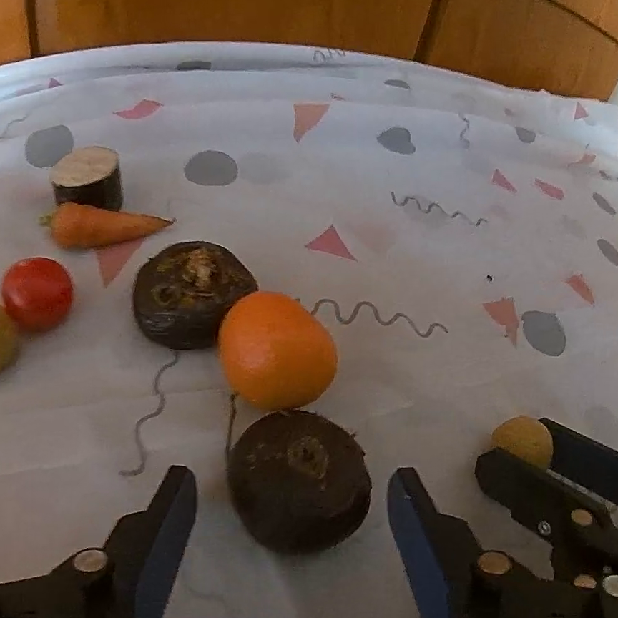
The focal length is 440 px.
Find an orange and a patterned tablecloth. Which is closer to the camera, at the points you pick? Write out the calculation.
Orange: at (278, 351), depth ≈ 13.1 cm
Patterned tablecloth: at (509, 162), depth ≈ 31.7 cm
Depths: 13.1 < 31.7
Closer to the camera: orange
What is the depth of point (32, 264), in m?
0.146
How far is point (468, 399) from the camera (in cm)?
17.1
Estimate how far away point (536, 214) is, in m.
0.281
